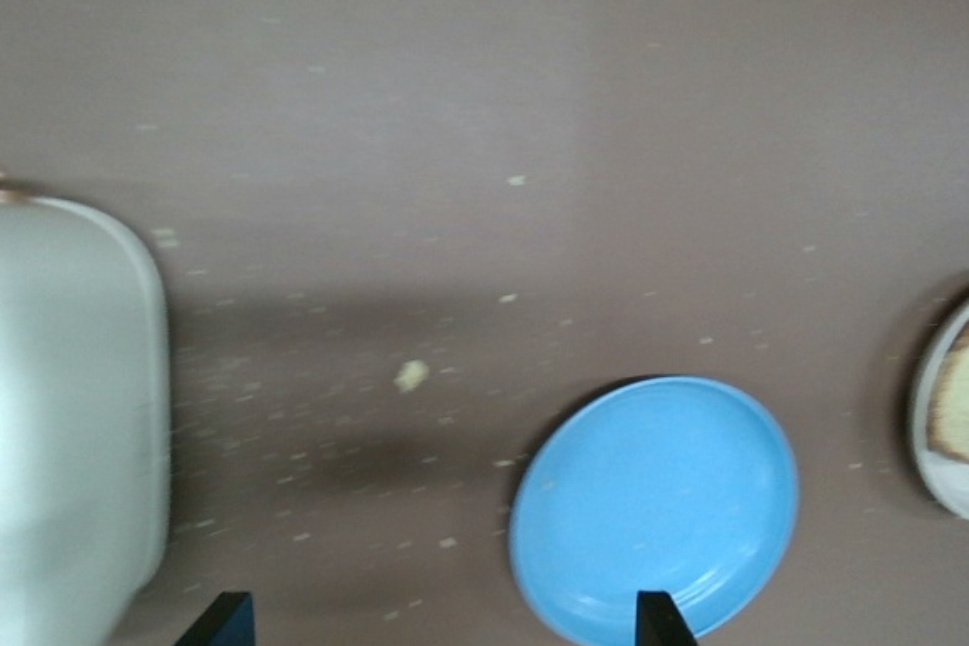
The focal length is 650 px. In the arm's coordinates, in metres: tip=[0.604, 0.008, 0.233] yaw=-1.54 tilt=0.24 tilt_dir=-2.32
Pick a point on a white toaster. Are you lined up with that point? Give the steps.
White toaster: pixel (57, 316)
Where the gripper would land: (401, 365)
Offset right in the picture ≈ -0.131 m
Offset up in the picture ≈ 0.061 m
Picture right, in the arm's axes = (cos(yaw), sin(yaw)) = (cos(-1.54), sin(-1.54)) = (0.031, -1.000)
Picture up, in the arm's axes = (-sin(yaw), cos(yaw)) = (1.000, 0.031)
Move = offset right × picture right + offset up × picture up = -0.131 × (0.031, -1.000) + 0.061 × (1.000, 0.031) = (0.057, 0.133) m
Target = tip + move = (0.604, 0.008) + (0.057, 0.133) = (0.661, 0.141) m
Distance to move = √(0.057² + 0.133²) = 0.145 m
Lined up (within 0.02 m)? 0.145 ≥ 0.02, so no
